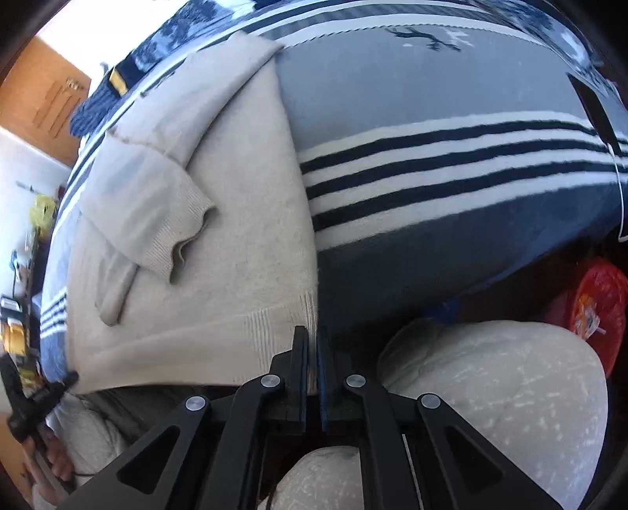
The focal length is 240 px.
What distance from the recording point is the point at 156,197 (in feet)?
0.617

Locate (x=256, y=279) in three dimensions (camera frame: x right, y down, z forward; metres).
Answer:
(-0.036, 0.007, 0.155)

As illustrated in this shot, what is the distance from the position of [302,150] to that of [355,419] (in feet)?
0.657

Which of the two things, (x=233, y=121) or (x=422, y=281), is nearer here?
(x=422, y=281)

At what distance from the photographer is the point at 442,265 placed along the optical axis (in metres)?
0.148

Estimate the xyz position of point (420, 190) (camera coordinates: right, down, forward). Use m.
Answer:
(0.079, -0.057, 0.153)

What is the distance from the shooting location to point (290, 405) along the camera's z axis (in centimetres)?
7.1

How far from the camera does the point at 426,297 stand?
0.165 metres

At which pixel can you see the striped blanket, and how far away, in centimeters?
(451, 177), 14.9 centimeters

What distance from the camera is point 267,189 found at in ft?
0.561

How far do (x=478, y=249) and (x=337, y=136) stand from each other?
146mm

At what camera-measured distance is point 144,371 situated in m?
0.171

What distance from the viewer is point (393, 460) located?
1.71 inches

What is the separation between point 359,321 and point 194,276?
0.130m

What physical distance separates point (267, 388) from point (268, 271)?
3.56 inches

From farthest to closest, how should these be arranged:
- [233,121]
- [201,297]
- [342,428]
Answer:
[233,121], [201,297], [342,428]

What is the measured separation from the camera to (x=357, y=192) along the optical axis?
0.549 ft

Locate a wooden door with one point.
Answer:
[47, 102]

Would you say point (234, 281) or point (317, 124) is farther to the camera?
point (317, 124)
